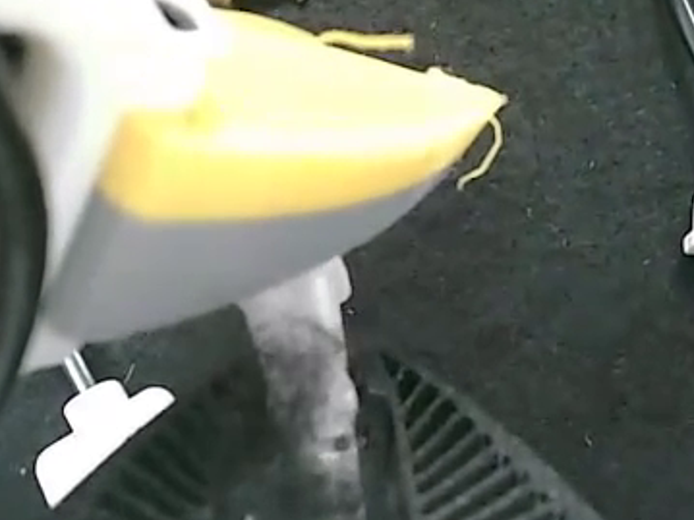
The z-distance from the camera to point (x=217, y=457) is 108 millimetres.
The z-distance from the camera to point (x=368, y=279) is 192 millimetres.
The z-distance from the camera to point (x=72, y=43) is 69 millimetres.
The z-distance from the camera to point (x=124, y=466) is 103 millimetres.
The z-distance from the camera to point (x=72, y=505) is 97 millimetres.
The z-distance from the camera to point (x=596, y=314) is 191 millimetres.
